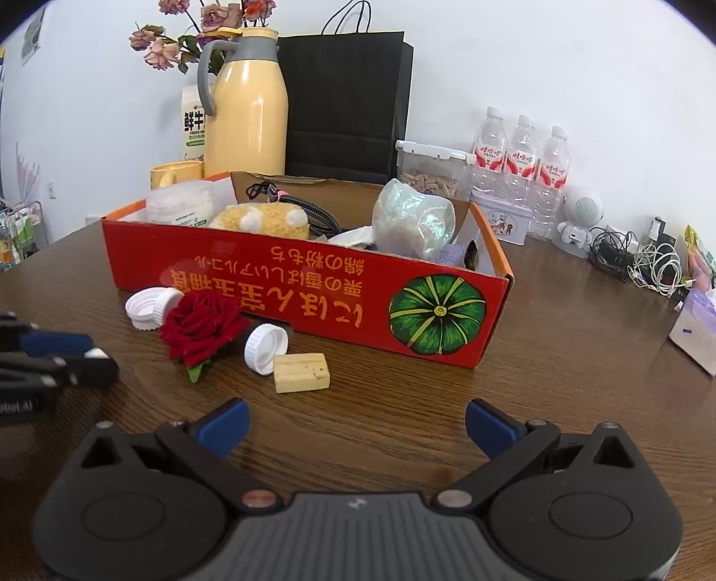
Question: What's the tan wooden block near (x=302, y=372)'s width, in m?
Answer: Roughly 0.022 metres

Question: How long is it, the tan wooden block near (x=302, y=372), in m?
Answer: Roughly 0.031 metres

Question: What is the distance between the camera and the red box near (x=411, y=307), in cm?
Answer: Roughly 20.0 centimetres

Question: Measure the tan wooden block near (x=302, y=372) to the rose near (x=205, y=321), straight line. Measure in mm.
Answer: Roughly 66 millimetres

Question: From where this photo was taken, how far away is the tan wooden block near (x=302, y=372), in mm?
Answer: Roughly 184 millimetres

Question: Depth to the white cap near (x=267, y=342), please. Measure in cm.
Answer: Roughly 18.6 centimetres

